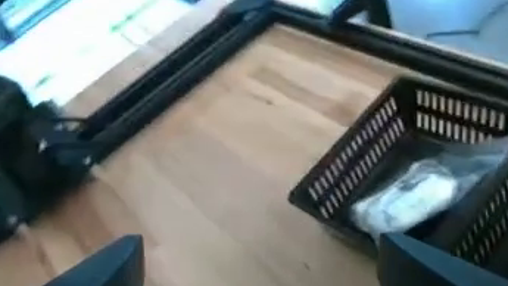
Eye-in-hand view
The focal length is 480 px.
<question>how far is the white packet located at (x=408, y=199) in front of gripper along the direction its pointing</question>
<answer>208 mm</answer>
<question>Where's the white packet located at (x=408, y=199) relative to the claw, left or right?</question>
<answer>Right</answer>
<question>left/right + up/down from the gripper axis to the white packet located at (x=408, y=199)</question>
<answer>Right by 117 mm; down by 82 mm</answer>
